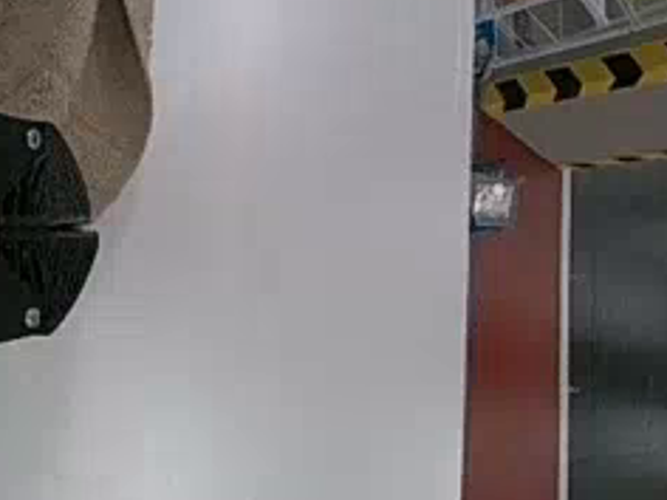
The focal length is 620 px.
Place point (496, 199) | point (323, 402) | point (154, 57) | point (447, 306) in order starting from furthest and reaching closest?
point (496, 199)
point (447, 306)
point (323, 402)
point (154, 57)

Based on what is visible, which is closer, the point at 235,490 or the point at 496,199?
the point at 235,490

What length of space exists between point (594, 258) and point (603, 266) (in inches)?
5.54

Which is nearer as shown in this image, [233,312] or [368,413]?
[233,312]

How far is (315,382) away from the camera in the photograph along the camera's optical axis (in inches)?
13.39

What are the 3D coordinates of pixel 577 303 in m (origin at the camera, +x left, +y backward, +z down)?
(-1.169, -3.025, 0.256)

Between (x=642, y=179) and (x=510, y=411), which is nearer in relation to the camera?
(x=510, y=411)

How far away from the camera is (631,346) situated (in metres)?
3.672

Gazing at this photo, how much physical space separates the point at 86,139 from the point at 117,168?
0.054 ft

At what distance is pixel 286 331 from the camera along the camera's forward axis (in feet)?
1.069

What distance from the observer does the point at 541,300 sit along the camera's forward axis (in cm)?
267.4

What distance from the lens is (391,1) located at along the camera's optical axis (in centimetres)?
42.0

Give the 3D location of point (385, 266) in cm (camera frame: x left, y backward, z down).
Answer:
(-3.3, -39.8, 1.1)

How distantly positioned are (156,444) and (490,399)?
2.141 meters

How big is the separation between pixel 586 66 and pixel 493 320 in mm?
942

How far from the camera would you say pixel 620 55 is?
198.3cm

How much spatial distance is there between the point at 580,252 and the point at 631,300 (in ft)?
2.917

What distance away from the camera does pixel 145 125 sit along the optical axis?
247mm

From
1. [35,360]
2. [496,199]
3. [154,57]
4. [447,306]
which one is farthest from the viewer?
[496,199]

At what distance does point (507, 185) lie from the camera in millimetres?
2077

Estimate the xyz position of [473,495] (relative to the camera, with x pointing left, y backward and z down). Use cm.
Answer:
(-46.5, -211.7, 82.4)

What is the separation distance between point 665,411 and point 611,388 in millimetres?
1141

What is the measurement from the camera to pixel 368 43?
39.8cm
